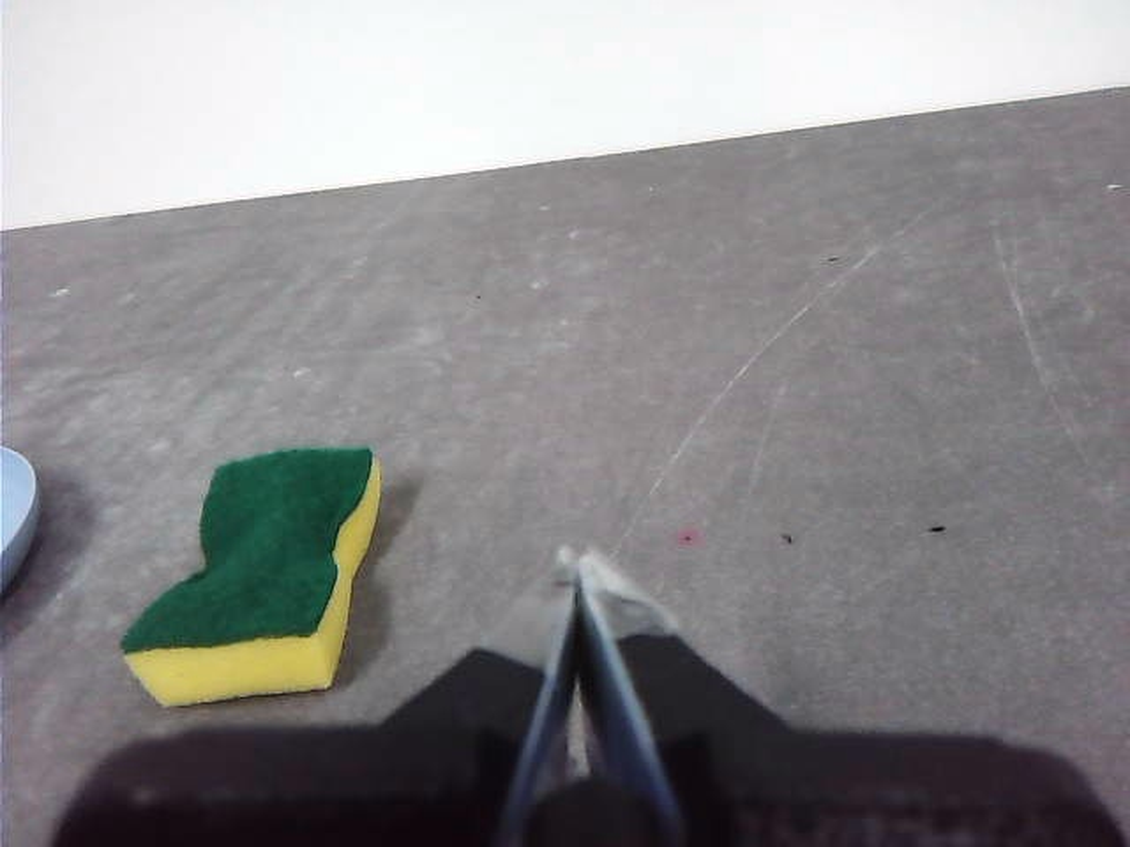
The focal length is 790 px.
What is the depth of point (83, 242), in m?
0.775
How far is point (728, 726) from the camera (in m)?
0.080
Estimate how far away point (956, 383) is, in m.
0.366
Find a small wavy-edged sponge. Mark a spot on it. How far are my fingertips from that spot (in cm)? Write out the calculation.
Where the fingertips would meet: pixel (578, 574), depth ≈ 13.4 cm
Small wavy-edged sponge: pixel (253, 625), depth ≈ 25.9 cm
Forward = object depth - fingertip depth = 25.9 - 13.4 = 12.5 cm
Right of the fingertips ≈ -10.5 cm
Down from the fingertips ≈ 4.0 cm
Total distance = √(forward² + right² + down²) = √(12.5² + (-10.5)² + 4.0²) = 16.8 cm
